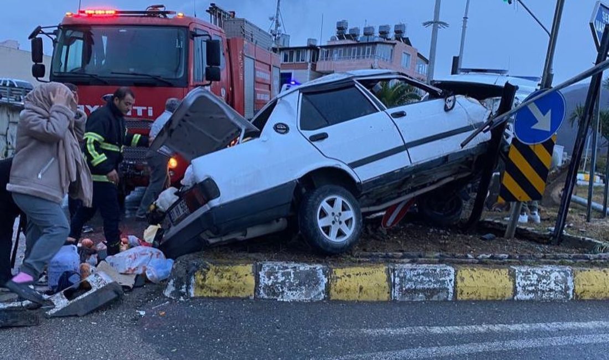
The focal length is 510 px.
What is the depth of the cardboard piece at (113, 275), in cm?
449.2
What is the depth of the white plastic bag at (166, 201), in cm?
529.7
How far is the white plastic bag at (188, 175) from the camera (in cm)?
459.0
